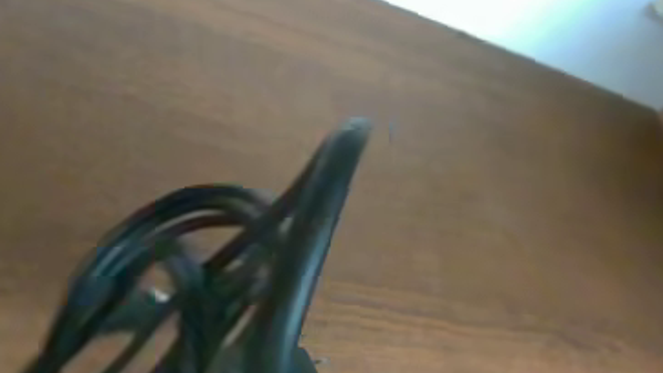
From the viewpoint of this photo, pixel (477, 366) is 50.5 cm away.
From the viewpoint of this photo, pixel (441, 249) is 55.6 cm away.
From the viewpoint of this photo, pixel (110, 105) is 43.3 cm away.
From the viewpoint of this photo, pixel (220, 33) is 54.2 cm away.
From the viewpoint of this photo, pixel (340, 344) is 44.0 cm away.
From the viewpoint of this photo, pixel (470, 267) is 56.4 cm away.
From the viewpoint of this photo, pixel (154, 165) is 42.9 cm away.
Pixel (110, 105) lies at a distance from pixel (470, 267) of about 34.9 cm.
